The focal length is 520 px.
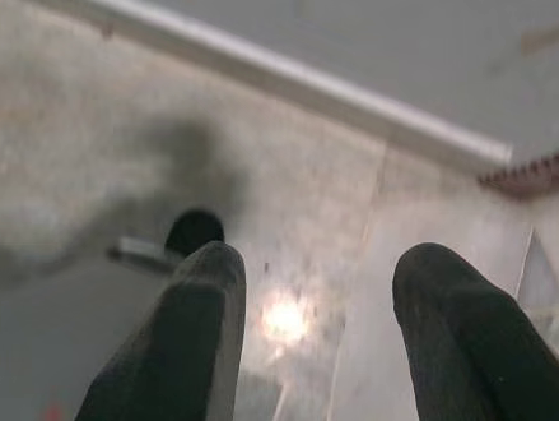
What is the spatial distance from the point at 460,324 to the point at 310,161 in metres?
0.589

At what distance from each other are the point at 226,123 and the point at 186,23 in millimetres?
130

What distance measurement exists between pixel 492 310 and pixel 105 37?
0.660m

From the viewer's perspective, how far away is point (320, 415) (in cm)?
64.0

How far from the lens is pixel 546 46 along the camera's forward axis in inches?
15.15

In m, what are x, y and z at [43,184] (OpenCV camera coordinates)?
(-0.290, -0.032, 0.639)

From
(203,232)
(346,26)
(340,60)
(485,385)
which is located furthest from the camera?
(203,232)

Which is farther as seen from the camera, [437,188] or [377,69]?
[437,188]

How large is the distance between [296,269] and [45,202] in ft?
1.053

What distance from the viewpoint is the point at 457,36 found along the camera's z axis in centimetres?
41.2

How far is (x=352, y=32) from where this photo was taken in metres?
0.463

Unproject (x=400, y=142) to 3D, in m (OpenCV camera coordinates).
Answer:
(0.148, -0.084, 0.644)

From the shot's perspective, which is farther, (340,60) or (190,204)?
(190,204)

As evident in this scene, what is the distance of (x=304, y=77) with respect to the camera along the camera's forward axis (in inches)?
22.53

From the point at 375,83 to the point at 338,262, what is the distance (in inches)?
8.92

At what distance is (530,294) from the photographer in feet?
2.198

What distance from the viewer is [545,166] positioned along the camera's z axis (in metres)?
0.534

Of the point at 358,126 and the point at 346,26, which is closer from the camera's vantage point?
the point at 346,26

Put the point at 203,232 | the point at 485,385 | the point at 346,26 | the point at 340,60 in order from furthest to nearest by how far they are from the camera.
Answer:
the point at 203,232 > the point at 340,60 > the point at 346,26 > the point at 485,385

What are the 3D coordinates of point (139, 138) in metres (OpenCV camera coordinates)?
(-0.173, -0.089, 0.644)

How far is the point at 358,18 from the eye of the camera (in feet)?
1.435

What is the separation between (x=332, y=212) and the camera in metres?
0.656

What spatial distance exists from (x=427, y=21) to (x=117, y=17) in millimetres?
348
